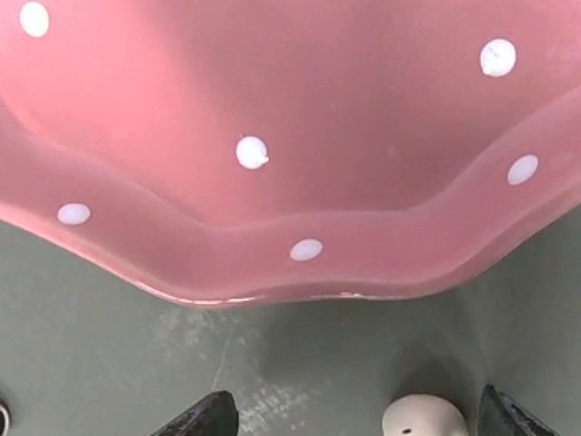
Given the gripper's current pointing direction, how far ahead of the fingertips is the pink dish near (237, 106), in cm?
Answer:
3.5cm
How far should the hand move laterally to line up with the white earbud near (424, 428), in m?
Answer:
0.015m to the right
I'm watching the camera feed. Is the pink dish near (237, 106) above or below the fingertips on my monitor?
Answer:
above
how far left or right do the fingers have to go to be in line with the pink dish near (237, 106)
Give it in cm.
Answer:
2.3cm to the left
